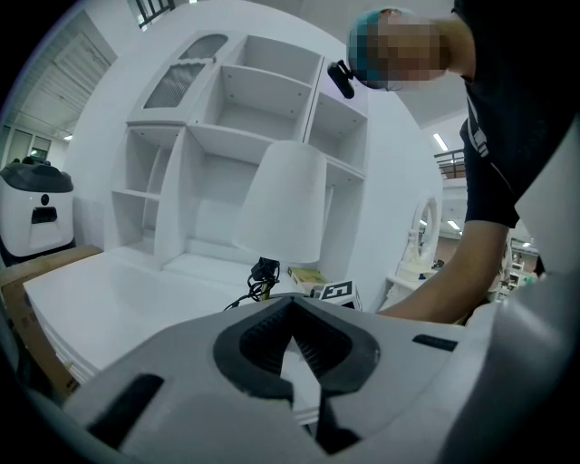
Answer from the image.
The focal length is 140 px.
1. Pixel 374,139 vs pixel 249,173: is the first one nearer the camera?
no
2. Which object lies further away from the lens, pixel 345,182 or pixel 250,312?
pixel 345,182
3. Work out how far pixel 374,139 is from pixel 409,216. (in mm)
720
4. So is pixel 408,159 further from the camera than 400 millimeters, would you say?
yes
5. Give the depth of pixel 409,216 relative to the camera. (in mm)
989
